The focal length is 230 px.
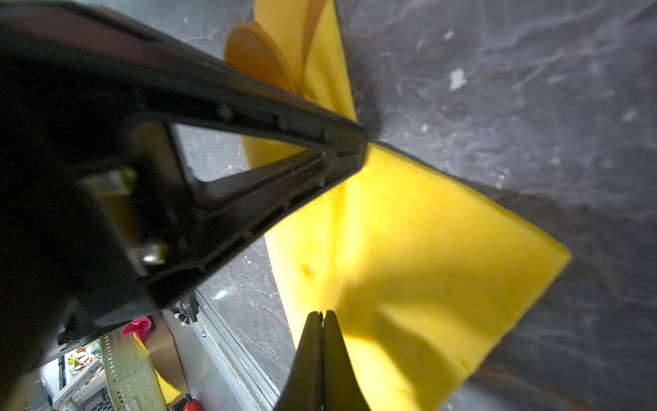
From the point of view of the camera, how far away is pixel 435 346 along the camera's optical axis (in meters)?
0.080

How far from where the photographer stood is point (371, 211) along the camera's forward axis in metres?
0.088

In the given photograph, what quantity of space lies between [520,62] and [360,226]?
6.4 cm

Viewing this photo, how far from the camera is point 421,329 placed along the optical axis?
0.082 m

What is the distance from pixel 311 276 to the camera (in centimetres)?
11.1

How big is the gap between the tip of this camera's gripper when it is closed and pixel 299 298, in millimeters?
25

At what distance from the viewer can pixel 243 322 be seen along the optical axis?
22.9cm

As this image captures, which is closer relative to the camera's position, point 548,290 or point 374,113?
point 548,290

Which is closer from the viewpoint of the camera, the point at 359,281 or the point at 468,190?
the point at 468,190

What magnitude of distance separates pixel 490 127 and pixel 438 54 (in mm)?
24

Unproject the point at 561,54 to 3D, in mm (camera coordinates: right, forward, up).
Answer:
(52, 50, 29)

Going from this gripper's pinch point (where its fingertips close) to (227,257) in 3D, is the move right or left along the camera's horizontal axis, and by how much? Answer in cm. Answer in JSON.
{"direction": "left", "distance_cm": 2.9}

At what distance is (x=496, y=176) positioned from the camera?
0.205 feet

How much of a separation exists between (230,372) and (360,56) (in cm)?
36.8

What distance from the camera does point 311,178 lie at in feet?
0.251

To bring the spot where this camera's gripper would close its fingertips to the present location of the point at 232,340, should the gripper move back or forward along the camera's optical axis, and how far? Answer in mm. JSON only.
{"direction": "forward", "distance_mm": 175}

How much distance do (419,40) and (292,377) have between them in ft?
0.319

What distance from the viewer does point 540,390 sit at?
2.65 inches

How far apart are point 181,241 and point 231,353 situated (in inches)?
11.31

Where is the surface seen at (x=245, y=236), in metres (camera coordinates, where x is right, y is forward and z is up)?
(-0.025, 0.074, -0.012)

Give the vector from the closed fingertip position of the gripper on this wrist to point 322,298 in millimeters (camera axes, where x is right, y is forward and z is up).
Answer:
(1, 16, 5)

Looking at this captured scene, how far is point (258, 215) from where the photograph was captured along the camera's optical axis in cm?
7.2

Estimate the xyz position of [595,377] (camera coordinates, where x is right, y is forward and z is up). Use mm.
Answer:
(70, 58, -43)

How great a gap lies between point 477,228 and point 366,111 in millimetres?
51

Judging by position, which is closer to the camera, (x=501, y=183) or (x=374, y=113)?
(x=501, y=183)
